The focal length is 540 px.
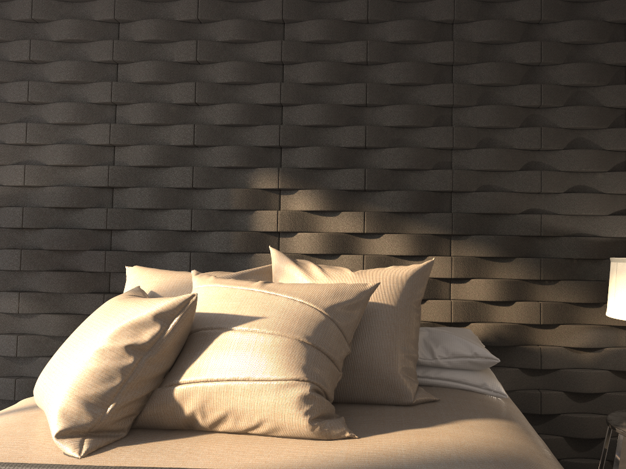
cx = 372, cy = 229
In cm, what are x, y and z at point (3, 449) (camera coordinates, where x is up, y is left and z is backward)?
(-53, 90, -131)

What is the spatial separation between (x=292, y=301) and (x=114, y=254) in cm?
134

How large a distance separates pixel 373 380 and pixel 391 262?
845 mm

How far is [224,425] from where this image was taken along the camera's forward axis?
1.42 metres

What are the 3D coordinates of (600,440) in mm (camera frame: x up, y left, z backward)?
(-947, -1021, -2405)

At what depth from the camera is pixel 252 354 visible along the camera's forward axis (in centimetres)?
143

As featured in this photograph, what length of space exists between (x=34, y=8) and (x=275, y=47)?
3.84 ft

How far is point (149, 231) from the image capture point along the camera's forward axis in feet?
8.16

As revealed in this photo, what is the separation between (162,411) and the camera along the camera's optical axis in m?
1.42

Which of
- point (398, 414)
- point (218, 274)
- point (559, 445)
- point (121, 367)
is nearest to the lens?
point (121, 367)

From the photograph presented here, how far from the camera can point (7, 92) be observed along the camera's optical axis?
257 cm

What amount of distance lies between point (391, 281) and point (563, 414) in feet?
3.78

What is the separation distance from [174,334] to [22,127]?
1.74 m

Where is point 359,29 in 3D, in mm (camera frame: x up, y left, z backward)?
(942, 60, -2537)

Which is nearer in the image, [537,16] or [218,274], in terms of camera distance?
[218,274]

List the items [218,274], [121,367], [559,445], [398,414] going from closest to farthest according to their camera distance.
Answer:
[121,367]
[398,414]
[218,274]
[559,445]

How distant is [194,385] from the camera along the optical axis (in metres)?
1.41

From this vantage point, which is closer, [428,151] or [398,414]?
[398,414]

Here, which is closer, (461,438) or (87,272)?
(461,438)

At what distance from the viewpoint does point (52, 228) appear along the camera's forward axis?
2532 mm

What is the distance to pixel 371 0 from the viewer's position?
2504 mm

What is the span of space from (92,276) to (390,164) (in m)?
1.49

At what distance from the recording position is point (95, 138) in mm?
2530
